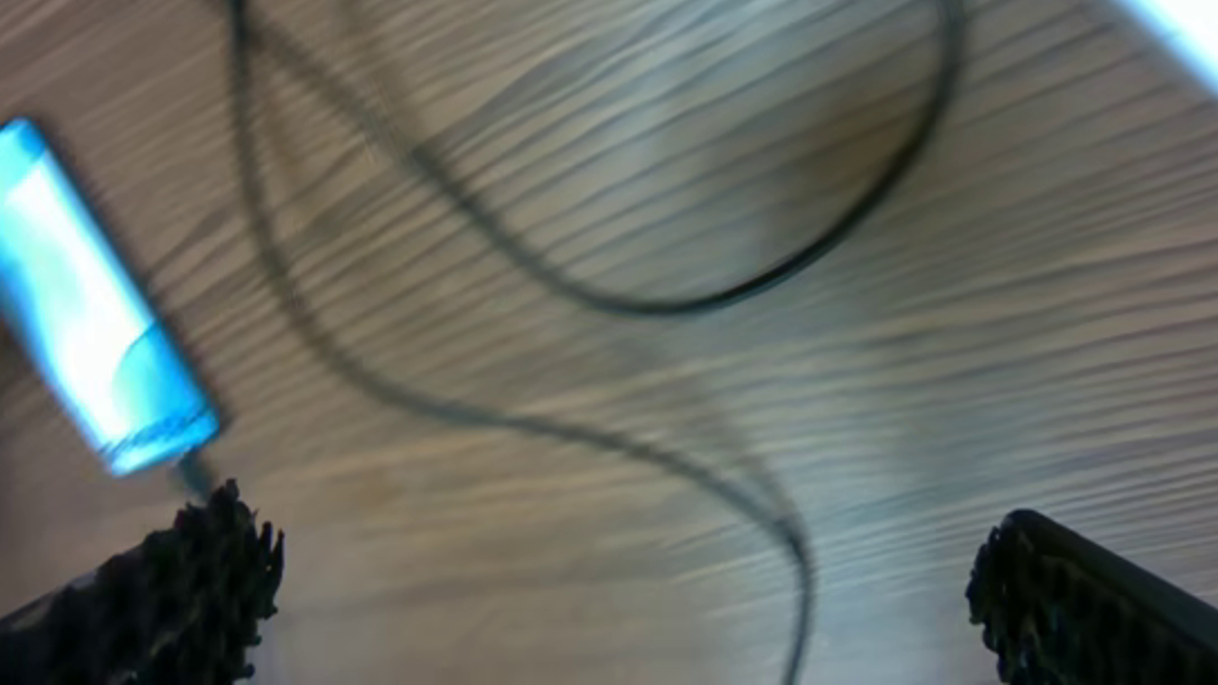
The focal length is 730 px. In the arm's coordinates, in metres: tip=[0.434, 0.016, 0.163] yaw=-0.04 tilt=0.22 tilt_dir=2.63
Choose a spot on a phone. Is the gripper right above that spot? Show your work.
Phone: pixel (34, 247)
Going straight down, the gripper lands at: (743, 226)
Offset right in the image ≈ -0.314 m
Offset up in the image ≈ -0.029 m
Image right, in the arm's axes = (cos(yaw), sin(yaw)) = (cos(-0.04), sin(-0.04)) = (0.999, -0.040)
Image up, in the arm's axes = (-sin(yaw), cos(yaw)) = (0.040, 0.999)
Move = offset right * image right + offset up * image up = -0.314 * (0.999, -0.040) + (-0.029) * (0.040, 0.999) = (-0.315, -0.016) m
Goal = tip + move = (0.434, 0.016) + (-0.315, -0.016) = (0.119, 0.000) m
Distance to move = sqrt((-0.315)^2 + (-0.016)^2) = 0.315 m
Lined up (within 0.02 m)? 0.315 >= 0.02, so no
